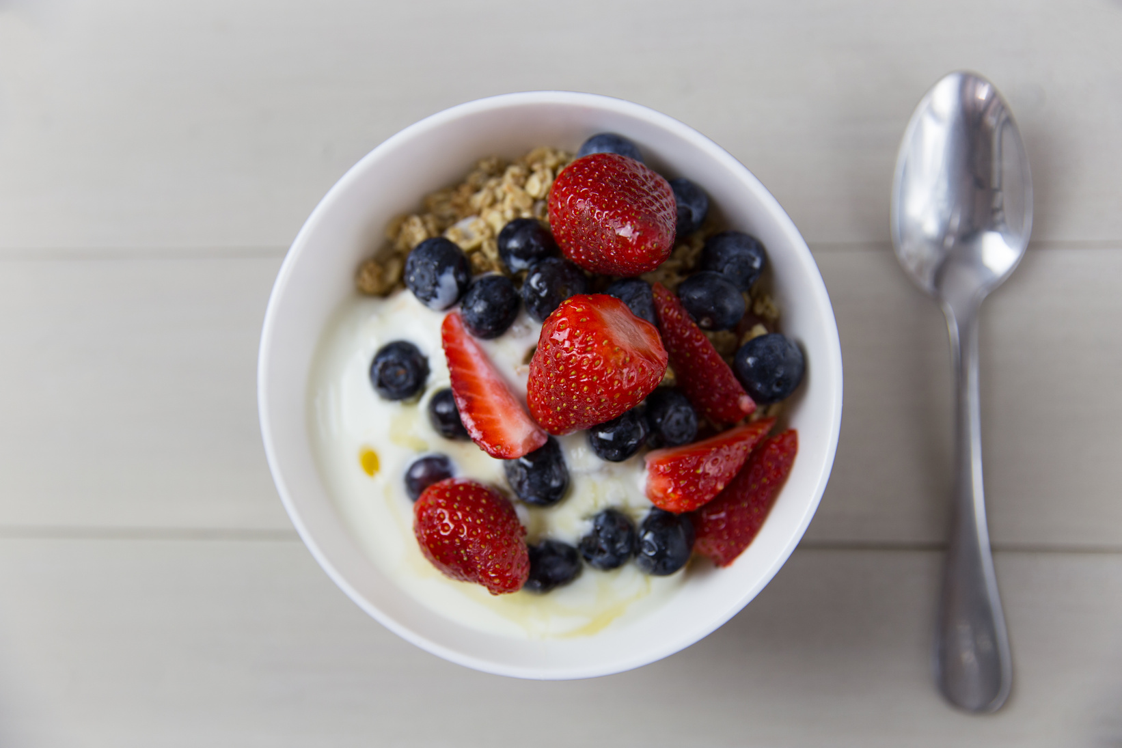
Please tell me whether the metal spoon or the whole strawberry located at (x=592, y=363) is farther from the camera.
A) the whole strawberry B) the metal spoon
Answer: B
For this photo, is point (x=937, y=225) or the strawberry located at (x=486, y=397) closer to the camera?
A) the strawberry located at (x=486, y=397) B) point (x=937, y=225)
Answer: A
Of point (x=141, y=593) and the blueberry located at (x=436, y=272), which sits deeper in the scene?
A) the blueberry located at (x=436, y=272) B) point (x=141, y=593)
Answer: B
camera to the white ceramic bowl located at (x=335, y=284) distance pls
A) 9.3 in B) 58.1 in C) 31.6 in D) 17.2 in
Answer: A
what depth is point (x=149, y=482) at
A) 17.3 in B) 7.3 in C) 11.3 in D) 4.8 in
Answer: C
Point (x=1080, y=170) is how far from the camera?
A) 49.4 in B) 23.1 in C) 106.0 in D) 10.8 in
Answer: D
